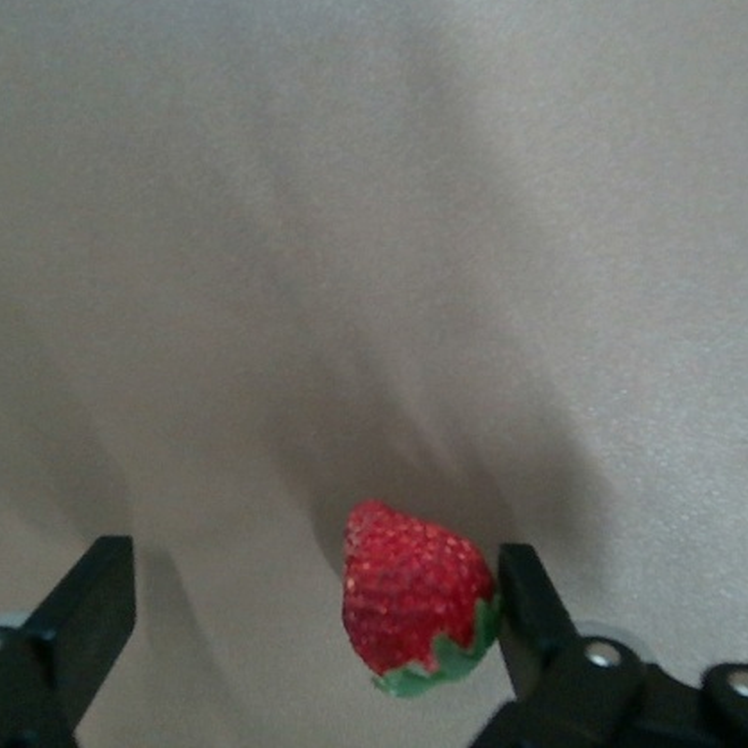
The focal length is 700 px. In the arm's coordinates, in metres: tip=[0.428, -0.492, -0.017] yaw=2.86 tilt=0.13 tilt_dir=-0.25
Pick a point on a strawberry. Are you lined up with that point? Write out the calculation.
Strawberry: at (419, 591)
Going straight down, the gripper lands at: (316, 588)
Offset right in the image ≈ 0.026 m
Offset up in the image ≈ 0.017 m
Image right, in the arm's axes = (cos(yaw), sin(yaw)) = (cos(2.86), sin(2.86)) = (-0.961, 0.278)
Image up, in the arm's axes = (-sin(yaw), cos(yaw)) = (-0.278, -0.961)
Move = offset right × image right + offset up × image up = 0.026 × (-0.961, 0.278) + 0.017 × (-0.278, -0.961) = (-0.030, -0.009) m
Target = tip + move = (0.428, -0.492) + (-0.030, -0.009) = (0.398, -0.501) m
Distance to move = √((-0.030)² + (-0.009)²) = 0.031 m
Lined up (within 0.02 m)? 0.031 ≥ 0.02, so no
